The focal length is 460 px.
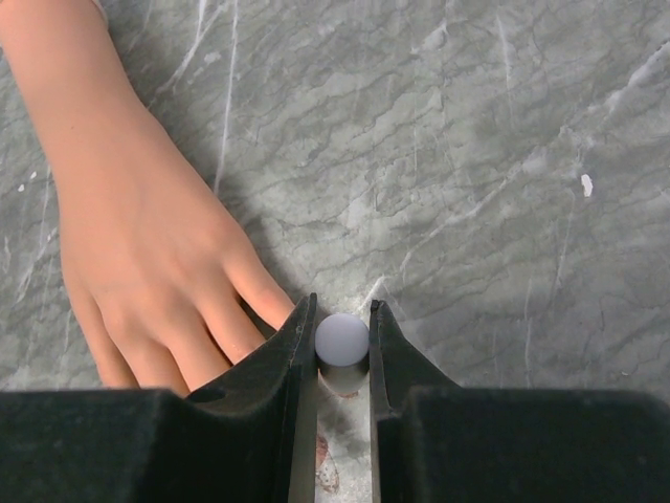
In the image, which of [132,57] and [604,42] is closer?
[604,42]

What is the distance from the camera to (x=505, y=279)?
0.17 metres

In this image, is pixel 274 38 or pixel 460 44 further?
pixel 274 38

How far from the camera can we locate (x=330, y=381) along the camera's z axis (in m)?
0.13

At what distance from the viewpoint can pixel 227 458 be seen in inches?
2.06

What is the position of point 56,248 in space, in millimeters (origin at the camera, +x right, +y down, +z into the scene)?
(-145, -1, 245)

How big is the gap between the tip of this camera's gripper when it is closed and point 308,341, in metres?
0.04

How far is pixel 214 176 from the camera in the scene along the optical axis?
8.42 inches

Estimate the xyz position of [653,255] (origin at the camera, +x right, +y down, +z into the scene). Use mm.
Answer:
(110, 1, 149)

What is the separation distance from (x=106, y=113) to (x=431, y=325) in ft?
0.52

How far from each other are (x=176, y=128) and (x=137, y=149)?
0.04 metres

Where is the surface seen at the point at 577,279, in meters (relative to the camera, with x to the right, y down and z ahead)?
(0.087, 0.010, 0.157)

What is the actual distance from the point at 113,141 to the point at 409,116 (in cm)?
12.1

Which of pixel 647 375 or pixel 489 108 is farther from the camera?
pixel 489 108

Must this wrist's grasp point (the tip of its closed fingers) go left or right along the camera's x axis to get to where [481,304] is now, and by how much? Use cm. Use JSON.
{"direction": "right", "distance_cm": 5.1}

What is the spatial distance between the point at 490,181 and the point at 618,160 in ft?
0.15

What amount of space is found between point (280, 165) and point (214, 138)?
0.04 meters

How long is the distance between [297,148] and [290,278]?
5.7 cm

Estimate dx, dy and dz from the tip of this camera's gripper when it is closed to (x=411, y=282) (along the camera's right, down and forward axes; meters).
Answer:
(0.026, -0.006, 0.028)

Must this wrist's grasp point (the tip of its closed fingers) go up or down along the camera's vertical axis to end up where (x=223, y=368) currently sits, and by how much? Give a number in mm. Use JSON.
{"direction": "down", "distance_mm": 28}

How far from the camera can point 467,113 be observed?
17.5 centimetres

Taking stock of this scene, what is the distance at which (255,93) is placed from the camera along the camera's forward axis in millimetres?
210

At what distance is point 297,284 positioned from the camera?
19.5cm

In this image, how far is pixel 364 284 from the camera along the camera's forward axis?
0.18m

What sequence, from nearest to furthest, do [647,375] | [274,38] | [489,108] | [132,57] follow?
[647,375]
[489,108]
[274,38]
[132,57]

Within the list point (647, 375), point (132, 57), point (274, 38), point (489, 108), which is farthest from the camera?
point (132, 57)

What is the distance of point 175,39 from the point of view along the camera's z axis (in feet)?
0.75
